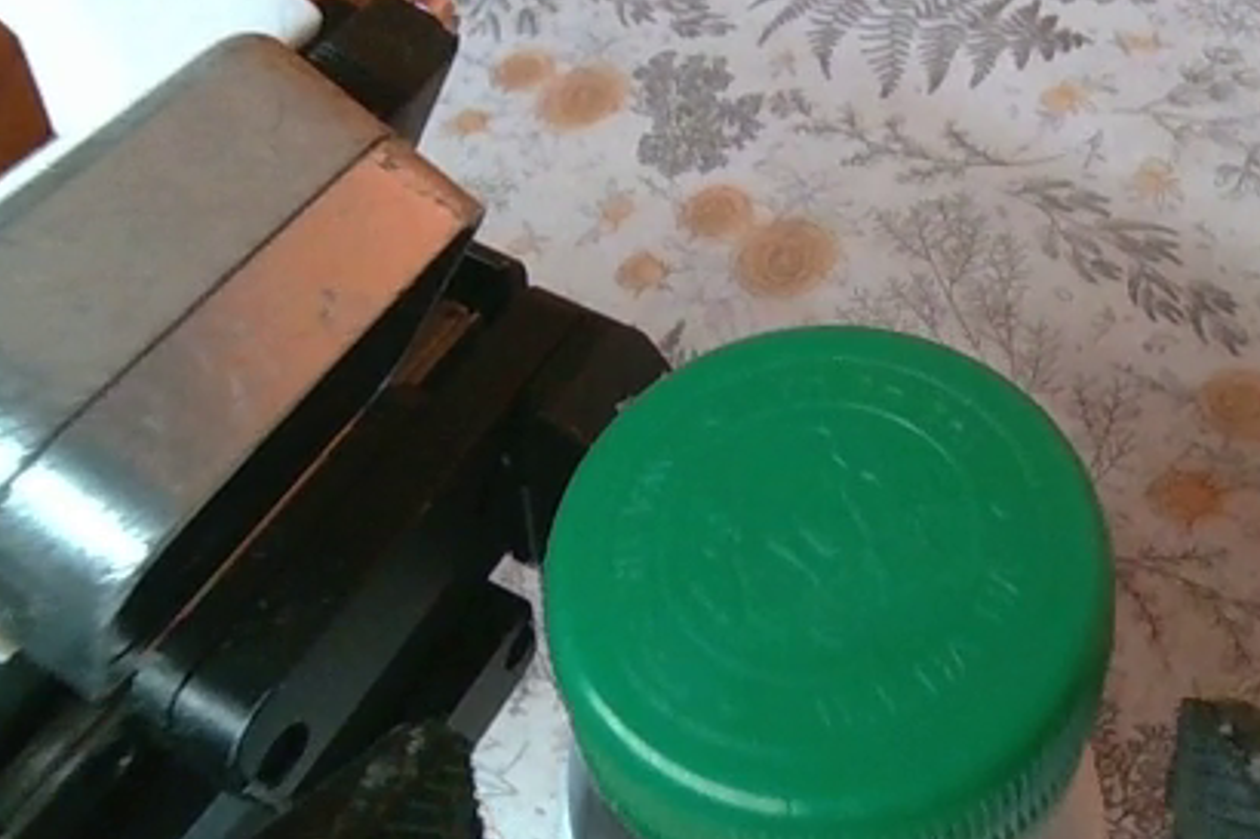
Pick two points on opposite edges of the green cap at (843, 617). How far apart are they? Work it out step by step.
True span ≈ 3.7 cm
Endpoints: (545, 617), (1110, 617)
Span in the image = 1110 - 545 = 565 px
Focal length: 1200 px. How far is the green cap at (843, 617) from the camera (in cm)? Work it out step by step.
Distance = focal length * true span / span in the image = 1200 * 3.7 / 565 = 7.9 cm
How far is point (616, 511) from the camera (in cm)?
8.1
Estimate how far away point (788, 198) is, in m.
0.478
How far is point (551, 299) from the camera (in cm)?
16.4
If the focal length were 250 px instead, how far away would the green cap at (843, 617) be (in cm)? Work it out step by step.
Distance = focal length * true span / span in the image = 250 * 3.7 / 565 = 1.6 cm
